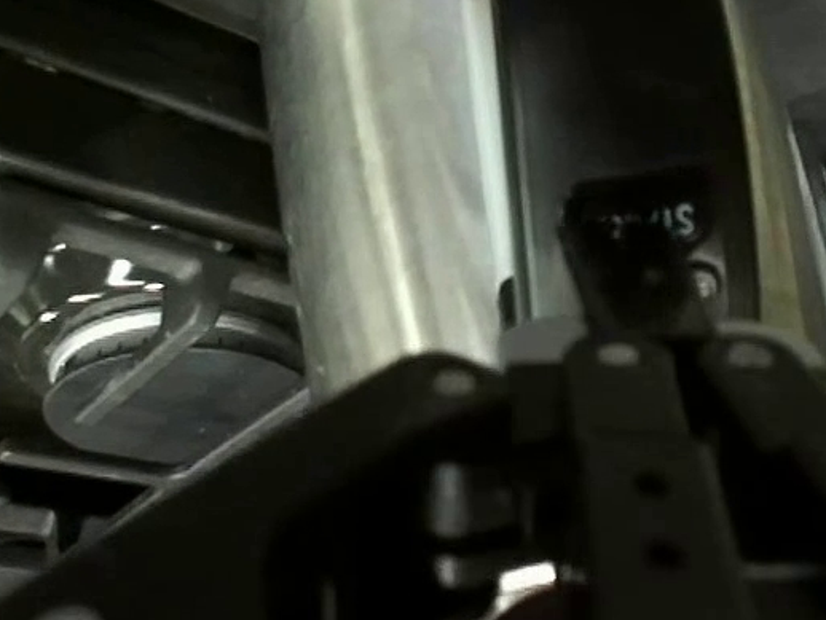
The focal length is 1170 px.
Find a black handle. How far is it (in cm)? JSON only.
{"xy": [611, 18], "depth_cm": 18.9}
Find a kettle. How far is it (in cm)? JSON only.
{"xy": [527, 110], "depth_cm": 18.6}
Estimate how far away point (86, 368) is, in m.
0.447
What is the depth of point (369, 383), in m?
0.120
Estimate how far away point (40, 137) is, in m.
0.344
